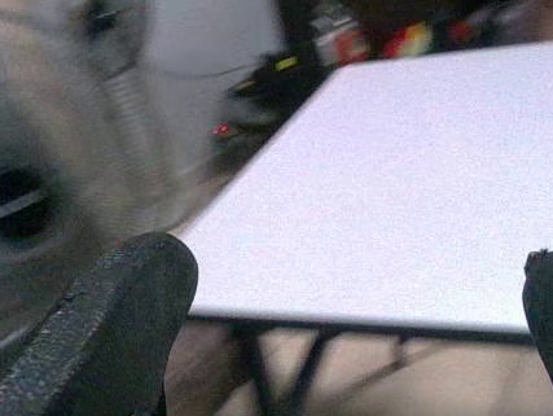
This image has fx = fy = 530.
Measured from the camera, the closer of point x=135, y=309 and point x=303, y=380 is point x=135, y=309.
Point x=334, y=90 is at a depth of 848 mm.
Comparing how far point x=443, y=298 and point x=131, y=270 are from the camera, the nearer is point x=131, y=270.
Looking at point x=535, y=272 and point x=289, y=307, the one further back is point x=289, y=307.
